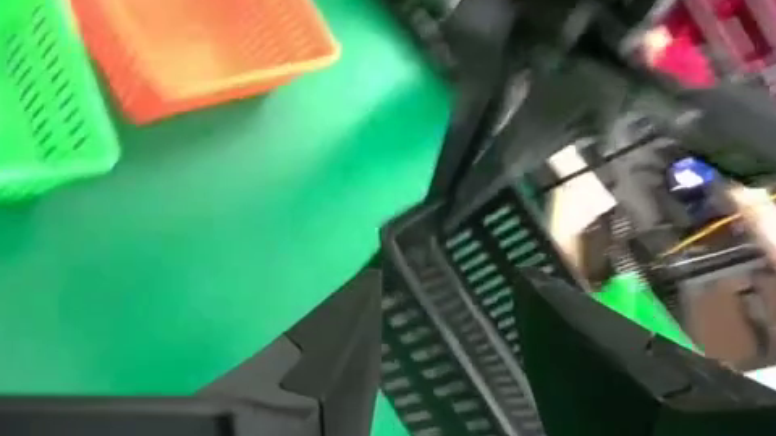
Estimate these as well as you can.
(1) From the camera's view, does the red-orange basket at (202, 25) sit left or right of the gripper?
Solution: Left
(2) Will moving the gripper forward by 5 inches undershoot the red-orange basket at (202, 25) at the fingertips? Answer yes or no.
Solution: Yes
